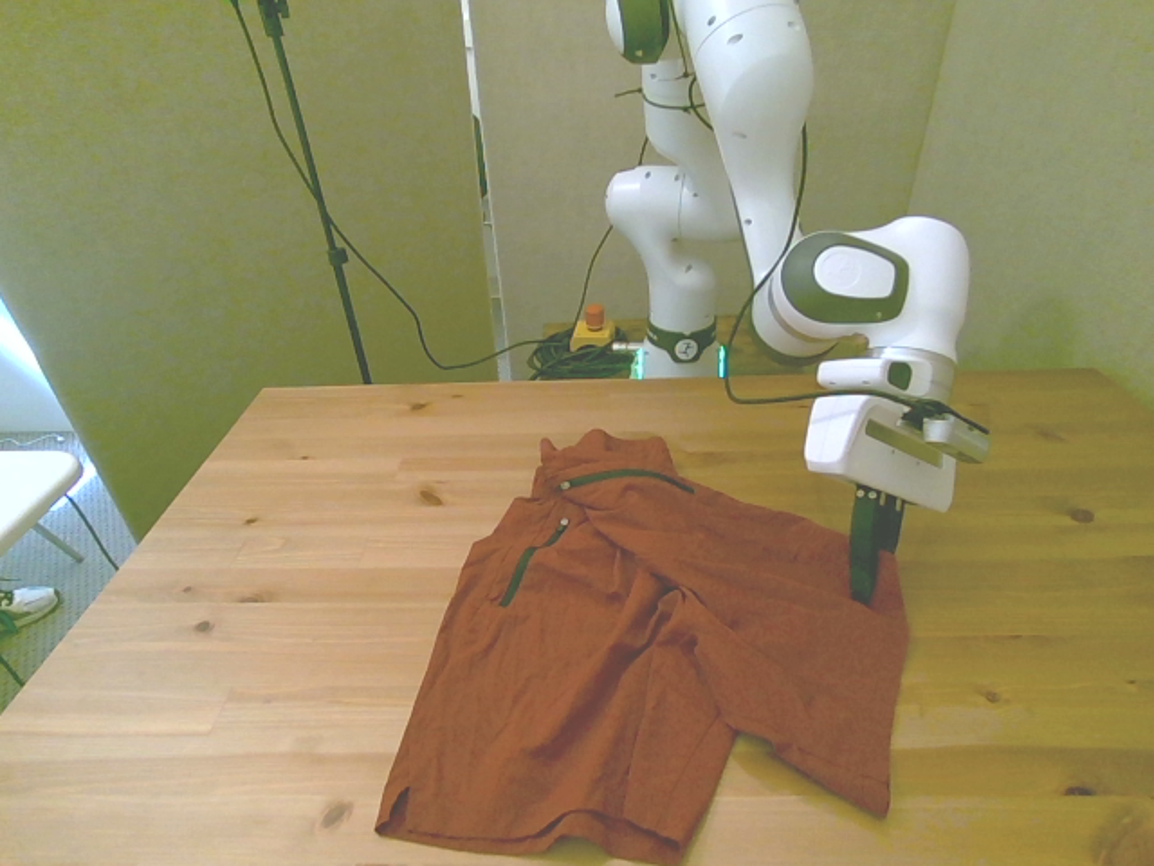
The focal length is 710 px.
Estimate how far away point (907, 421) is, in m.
0.614
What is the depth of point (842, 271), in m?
0.611
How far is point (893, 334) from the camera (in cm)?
62.2
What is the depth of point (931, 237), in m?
0.626
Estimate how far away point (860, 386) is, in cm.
58.8
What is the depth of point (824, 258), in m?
0.615
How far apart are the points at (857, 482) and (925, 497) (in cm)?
7.6
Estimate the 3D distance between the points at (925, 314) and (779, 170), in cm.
22.5
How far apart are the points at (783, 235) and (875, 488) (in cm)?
29.1
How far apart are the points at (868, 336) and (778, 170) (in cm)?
21.5
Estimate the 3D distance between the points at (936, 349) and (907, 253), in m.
0.090
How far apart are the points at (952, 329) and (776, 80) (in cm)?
27.9
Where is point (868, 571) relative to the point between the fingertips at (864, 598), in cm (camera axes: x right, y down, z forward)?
-0.2, -2.6, -1.2
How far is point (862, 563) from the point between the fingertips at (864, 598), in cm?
3.3
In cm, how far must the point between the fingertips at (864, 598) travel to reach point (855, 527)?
6.3
